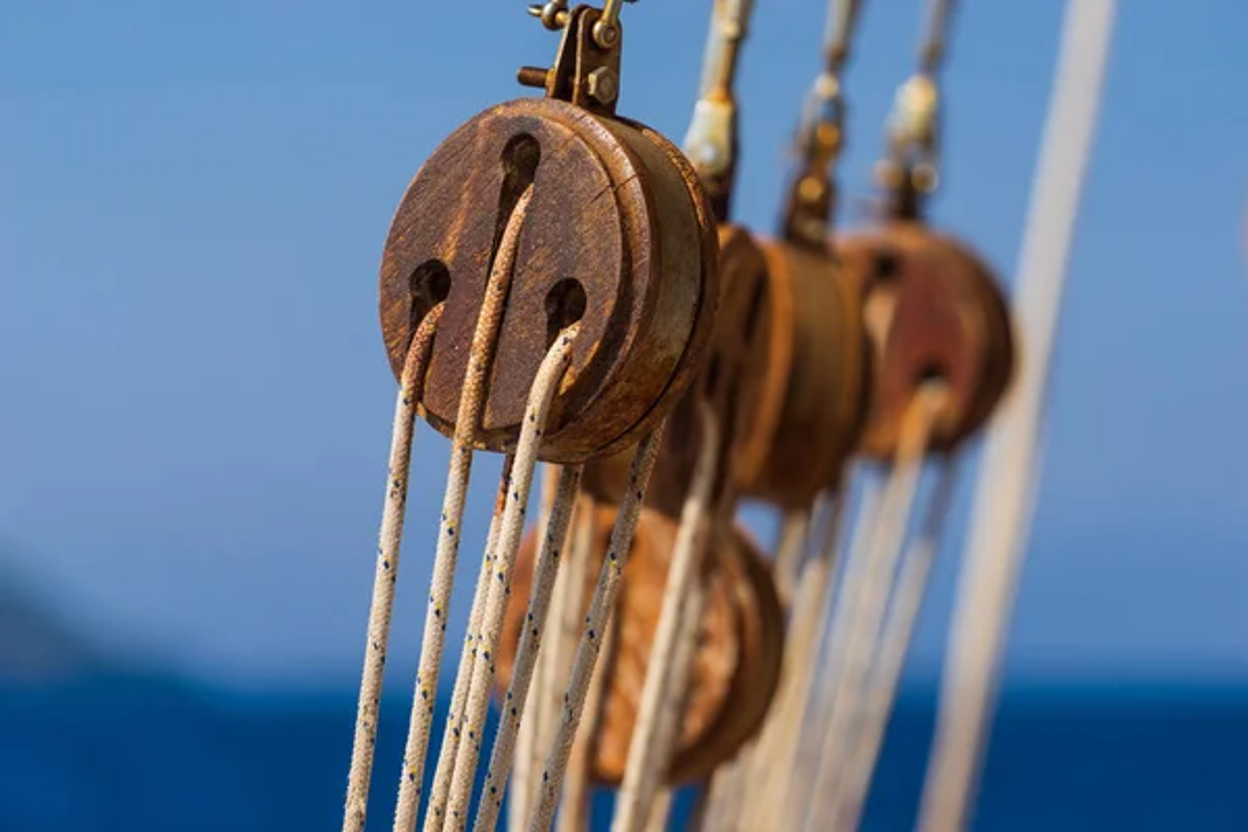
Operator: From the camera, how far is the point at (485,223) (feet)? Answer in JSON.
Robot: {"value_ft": 4.7}
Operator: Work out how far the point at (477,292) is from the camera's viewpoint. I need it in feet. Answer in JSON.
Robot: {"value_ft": 4.7}
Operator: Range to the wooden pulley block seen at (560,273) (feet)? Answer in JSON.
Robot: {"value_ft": 4.7}
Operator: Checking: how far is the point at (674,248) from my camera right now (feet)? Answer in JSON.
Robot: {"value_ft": 4.7}
